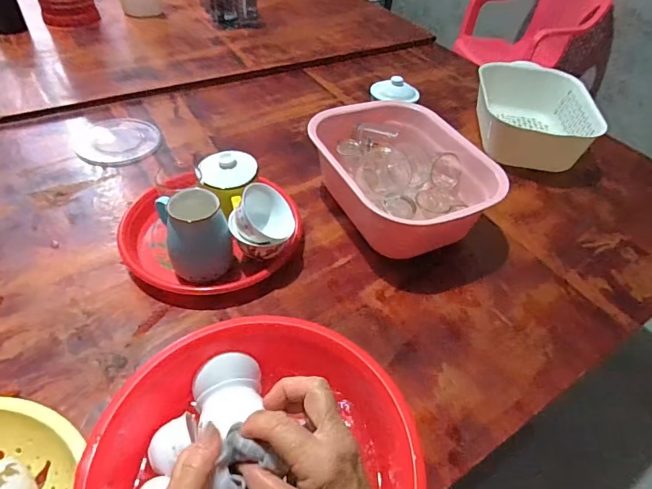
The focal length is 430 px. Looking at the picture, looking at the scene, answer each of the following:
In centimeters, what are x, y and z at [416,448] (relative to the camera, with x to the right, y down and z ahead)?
(7.8, 17.6, 37.6)

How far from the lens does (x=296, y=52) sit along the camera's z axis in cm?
107.2

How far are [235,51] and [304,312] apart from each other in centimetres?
76.8

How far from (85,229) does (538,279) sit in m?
0.680

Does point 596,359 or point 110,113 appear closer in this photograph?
point 596,359

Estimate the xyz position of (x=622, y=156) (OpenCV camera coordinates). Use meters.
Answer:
(0.589, -0.174, 0.850)

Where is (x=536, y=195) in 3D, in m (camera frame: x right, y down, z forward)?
(0.377, -0.087, 0.770)

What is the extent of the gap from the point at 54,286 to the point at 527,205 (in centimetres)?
73.5

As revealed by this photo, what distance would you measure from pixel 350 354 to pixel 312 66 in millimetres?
837

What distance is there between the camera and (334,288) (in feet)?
1.991

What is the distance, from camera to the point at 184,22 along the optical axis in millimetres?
1178

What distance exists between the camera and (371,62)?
1.128m

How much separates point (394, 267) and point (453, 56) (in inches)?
33.20

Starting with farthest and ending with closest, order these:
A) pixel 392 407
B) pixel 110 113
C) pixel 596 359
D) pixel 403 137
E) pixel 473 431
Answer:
pixel 110 113, pixel 403 137, pixel 596 359, pixel 473 431, pixel 392 407

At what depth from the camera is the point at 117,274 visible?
1.961 feet

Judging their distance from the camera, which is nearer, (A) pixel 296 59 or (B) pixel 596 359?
(B) pixel 596 359

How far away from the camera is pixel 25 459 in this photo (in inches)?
16.37

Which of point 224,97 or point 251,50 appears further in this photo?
point 251,50

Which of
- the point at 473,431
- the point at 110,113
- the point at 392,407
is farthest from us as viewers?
the point at 110,113

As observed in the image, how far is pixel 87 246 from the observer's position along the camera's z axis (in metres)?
0.633

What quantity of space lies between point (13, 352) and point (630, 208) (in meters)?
0.961

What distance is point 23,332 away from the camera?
1.731 ft

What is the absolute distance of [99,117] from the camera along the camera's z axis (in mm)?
849
